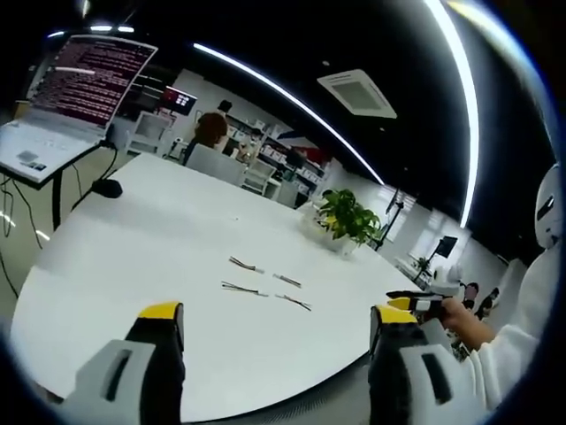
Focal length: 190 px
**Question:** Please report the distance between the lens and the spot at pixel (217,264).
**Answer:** roughly 38.5 centimeters

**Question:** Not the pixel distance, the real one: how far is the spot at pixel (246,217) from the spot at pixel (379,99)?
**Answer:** roughly 249.6 centimeters

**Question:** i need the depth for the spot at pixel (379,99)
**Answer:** roughly 189.8 centimeters

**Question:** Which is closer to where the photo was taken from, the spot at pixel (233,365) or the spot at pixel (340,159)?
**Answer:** the spot at pixel (233,365)

